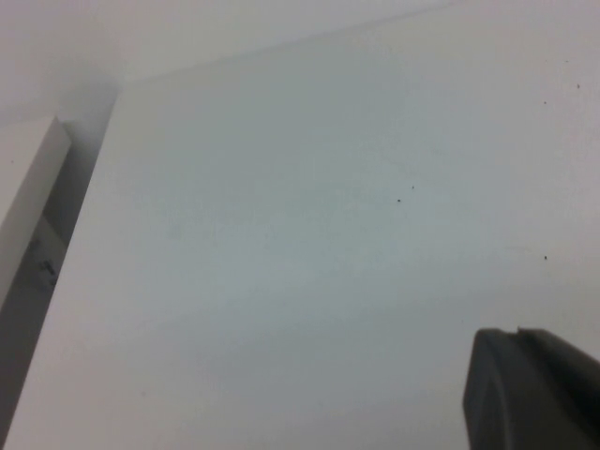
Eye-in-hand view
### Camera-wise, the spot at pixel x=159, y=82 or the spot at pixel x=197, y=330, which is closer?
the spot at pixel x=197, y=330

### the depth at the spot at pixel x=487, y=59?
430 millimeters

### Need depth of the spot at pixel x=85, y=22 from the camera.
488 millimeters

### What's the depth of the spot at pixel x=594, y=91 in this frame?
376 millimeters

